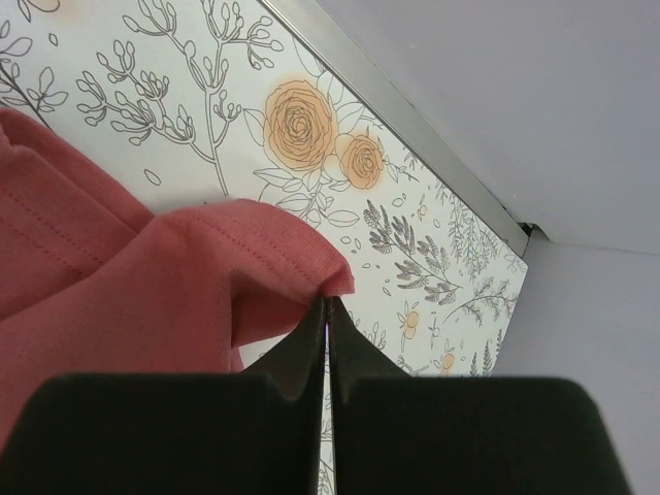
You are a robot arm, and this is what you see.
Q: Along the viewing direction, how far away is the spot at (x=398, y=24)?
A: around 0.192 m
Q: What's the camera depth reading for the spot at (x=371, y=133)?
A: around 0.206 m
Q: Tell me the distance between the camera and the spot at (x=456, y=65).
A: around 0.204 m
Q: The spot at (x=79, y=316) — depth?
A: around 0.126 m
